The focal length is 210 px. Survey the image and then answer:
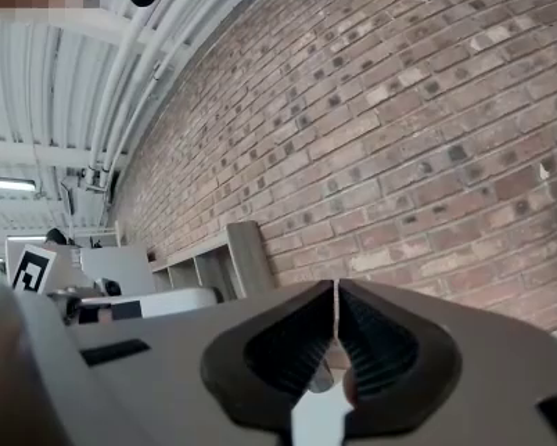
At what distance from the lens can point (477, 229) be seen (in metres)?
0.345

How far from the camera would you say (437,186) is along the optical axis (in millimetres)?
393

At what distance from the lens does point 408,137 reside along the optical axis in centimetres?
42.1

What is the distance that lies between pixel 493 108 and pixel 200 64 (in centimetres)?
150.0

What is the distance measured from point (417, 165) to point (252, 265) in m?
0.599

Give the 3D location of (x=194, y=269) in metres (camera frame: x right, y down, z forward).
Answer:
(-0.436, 0.245, 1.122)

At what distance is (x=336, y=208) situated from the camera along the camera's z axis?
1.917 ft

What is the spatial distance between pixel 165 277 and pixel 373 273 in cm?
117.9

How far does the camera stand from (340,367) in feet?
2.130

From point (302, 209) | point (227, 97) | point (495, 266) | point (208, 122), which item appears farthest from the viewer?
point (208, 122)

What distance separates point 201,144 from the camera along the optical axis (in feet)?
3.459

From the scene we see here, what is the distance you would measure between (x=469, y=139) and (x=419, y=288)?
39.4cm

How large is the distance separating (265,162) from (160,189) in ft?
3.592

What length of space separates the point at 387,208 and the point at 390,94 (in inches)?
12.21

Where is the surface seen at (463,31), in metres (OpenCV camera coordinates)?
(0.451, -0.483, 0.252)

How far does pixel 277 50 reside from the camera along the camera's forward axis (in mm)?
672

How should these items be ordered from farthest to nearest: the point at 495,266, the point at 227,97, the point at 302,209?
1. the point at 227,97
2. the point at 302,209
3. the point at 495,266

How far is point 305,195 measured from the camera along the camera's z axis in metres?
0.651

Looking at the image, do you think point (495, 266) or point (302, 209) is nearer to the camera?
point (495, 266)

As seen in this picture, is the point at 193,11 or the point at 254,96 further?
the point at 193,11

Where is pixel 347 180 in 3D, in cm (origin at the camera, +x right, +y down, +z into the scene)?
(18.8, -11.5, 55.0)

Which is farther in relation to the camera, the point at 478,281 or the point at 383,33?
the point at 383,33

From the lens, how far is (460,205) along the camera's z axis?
36.3cm
